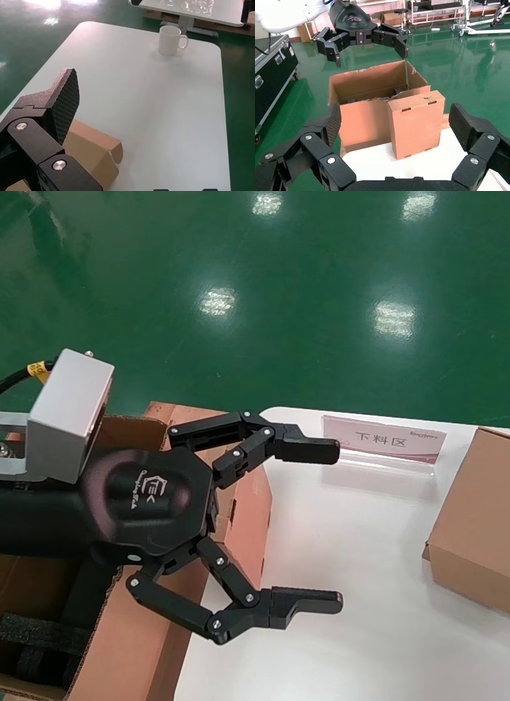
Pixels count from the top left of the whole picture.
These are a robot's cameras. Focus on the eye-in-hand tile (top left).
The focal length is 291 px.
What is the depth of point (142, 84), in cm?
77.2
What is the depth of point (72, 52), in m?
0.865
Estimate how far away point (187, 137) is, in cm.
63.9
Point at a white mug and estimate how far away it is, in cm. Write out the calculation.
Location: (170, 39)
Edge pixels: (173, 27), (173, 55)
Span in the image = 55 - 27 = 28 px
True span ~ 8.4 cm
Distance from the camera = focal length * true span / span in the image = 291 * 8.4 / 28 = 87.3 cm
